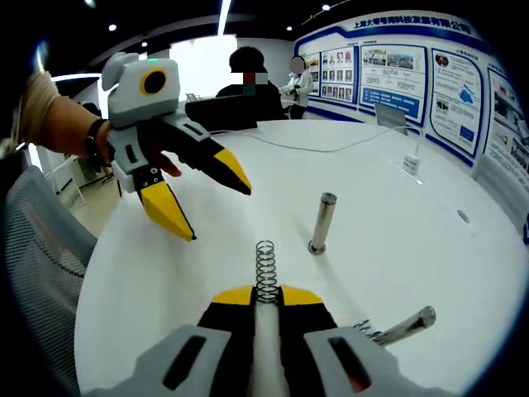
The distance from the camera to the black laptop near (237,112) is 48.8 cm.
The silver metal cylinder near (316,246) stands 5.8 cm high.
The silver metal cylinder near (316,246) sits 14.2 cm from the camera.
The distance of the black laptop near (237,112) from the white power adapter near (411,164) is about 49.7 cm.
